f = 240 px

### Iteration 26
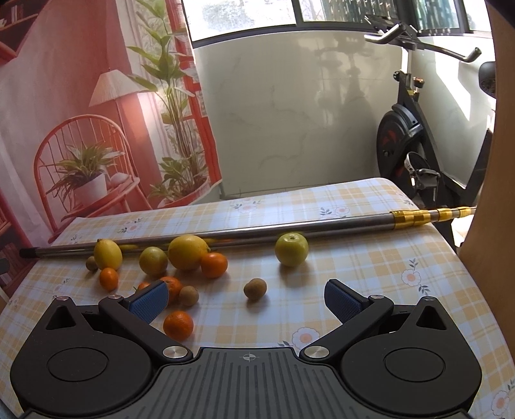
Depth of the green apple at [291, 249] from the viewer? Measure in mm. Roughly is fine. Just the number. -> 313

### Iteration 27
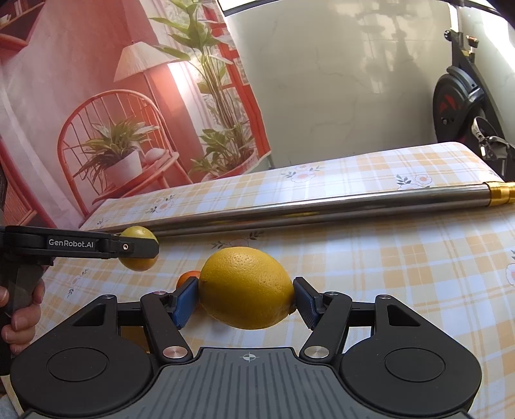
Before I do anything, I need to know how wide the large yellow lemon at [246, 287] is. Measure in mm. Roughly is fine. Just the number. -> 51
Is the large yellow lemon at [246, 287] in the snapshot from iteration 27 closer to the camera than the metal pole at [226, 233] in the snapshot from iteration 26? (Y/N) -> Y
